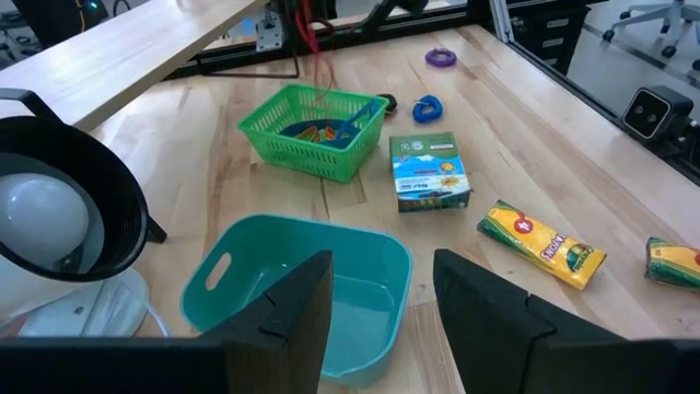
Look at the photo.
Relative to the crayon box at 431,184, the teal bin at 268,242 is on the left in the image.
Relative to the teal bin at 268,242, the yellow crayon packet at 572,261 is, in the camera's directions, 24.8 cm right, 1.2 cm down and 2.9 cm back.
the on-screen vertical direction for getting the yellow crayon packet to the crayon box at 431,184 is up
